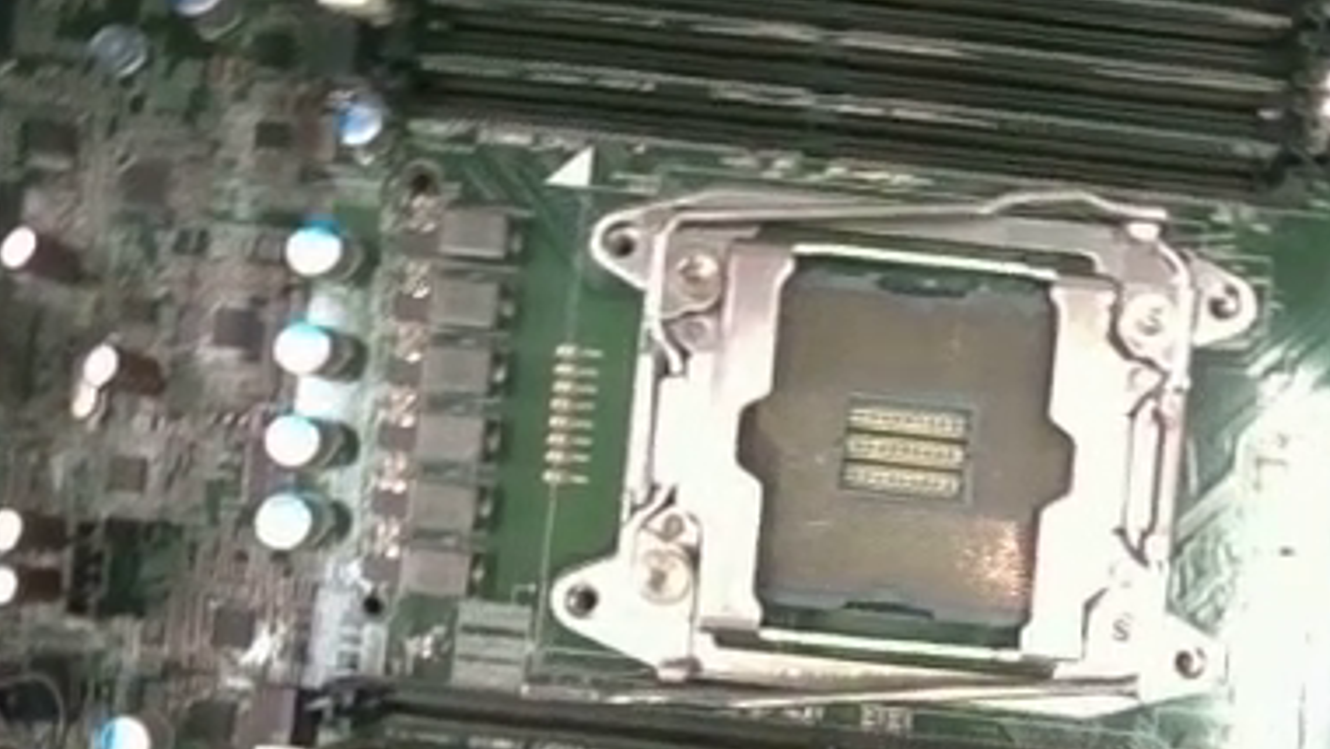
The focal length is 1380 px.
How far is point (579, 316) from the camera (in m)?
0.214
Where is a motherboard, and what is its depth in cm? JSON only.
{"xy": [740, 428], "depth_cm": 21.0}
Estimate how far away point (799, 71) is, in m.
0.212
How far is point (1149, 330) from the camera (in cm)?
21.0
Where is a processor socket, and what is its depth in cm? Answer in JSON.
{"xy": [911, 411], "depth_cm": 21.2}
